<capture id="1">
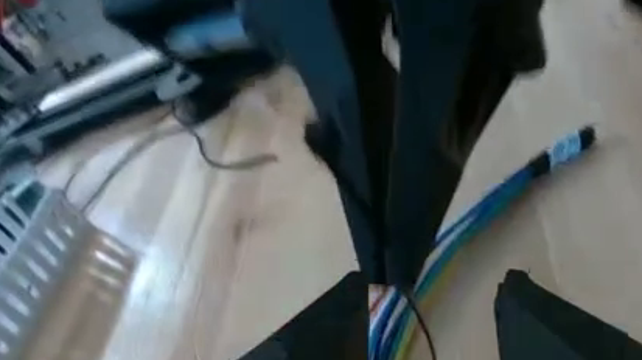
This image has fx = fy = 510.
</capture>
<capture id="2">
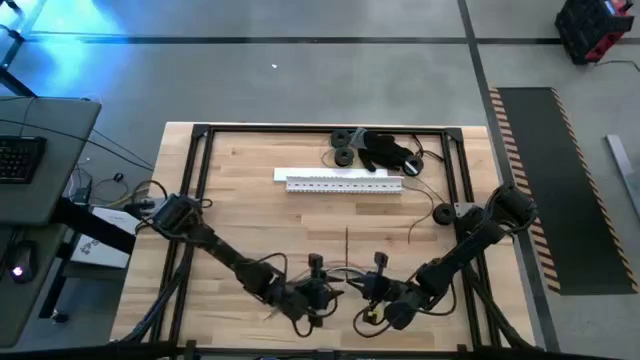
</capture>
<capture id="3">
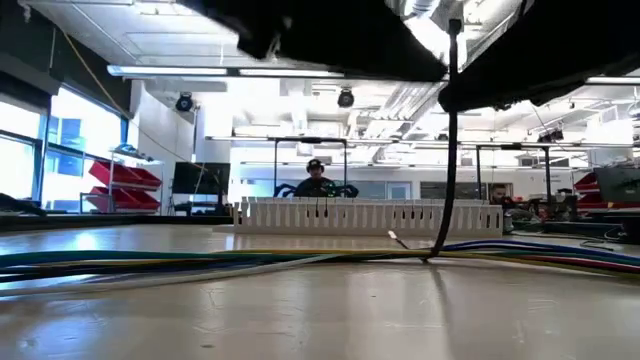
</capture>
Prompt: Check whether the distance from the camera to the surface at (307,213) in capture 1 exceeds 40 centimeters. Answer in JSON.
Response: {"result": false}

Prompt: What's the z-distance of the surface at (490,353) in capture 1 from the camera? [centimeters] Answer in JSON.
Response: {"result_cm": 19.0}

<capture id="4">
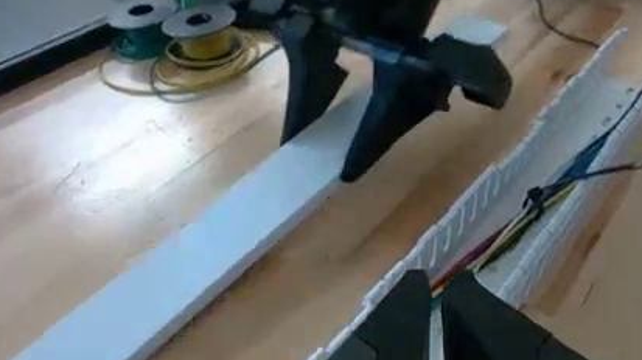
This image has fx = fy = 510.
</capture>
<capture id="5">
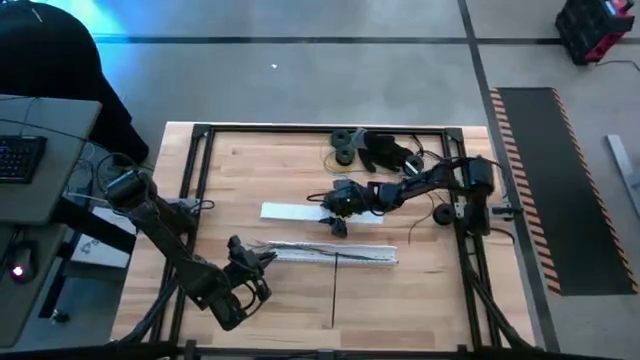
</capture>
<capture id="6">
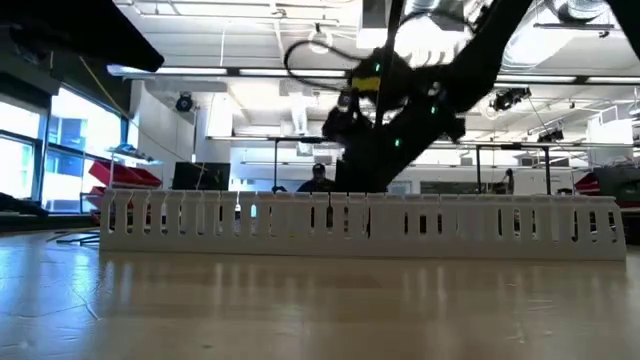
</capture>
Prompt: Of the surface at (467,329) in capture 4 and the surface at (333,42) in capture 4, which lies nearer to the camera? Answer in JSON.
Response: {"result": "surface at (467,329) in capture 4"}

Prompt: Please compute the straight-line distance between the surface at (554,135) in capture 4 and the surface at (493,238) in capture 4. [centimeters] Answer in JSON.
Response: {"result_cm": 11.1}

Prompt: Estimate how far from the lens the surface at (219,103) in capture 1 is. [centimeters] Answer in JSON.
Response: {"result_cm": 47.4}

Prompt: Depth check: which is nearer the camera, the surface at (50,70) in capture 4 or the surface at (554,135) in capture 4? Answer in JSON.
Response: {"result": "surface at (554,135) in capture 4"}

